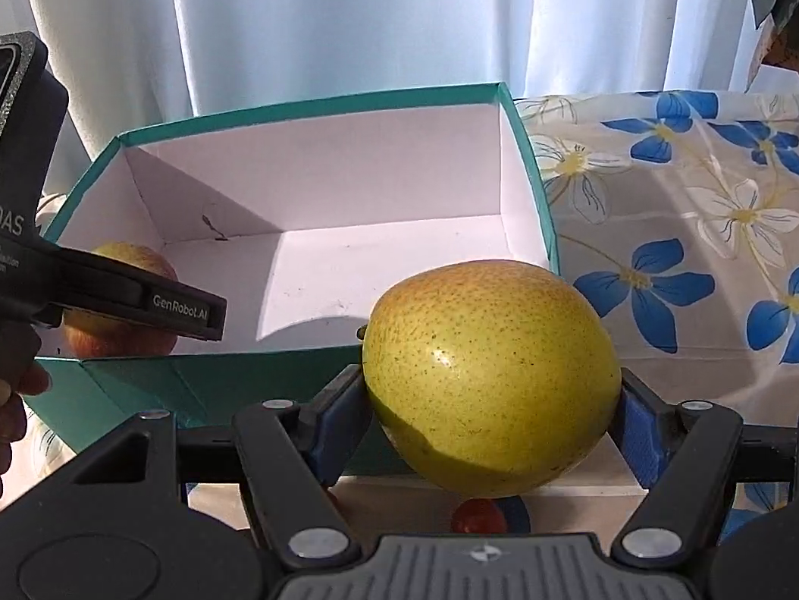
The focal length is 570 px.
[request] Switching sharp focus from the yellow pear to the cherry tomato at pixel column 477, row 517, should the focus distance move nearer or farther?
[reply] Farther
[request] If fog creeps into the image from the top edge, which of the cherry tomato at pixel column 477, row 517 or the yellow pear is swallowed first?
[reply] The yellow pear
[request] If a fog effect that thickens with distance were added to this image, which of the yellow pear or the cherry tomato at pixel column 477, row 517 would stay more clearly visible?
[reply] The yellow pear
